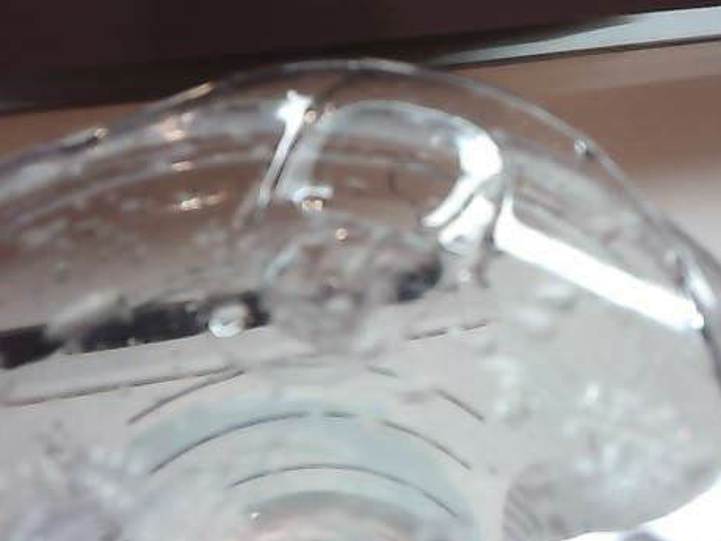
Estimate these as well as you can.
the surface at column 676, row 185 z distance from camera: 27 cm
the surface at column 467, row 127 minus the surface at column 369, row 461 depth: 9 cm
the surface at column 342, row 82 depth: 31 cm
the surface at column 300, row 358 camera range: 21 cm
the surface at column 25, row 287 distance from viewpoint: 23 cm
the surface at column 367, row 333 depth estimate: 22 cm
straight-line distance the surface at column 369, row 461 to the surface at column 467, row 127: 15 cm
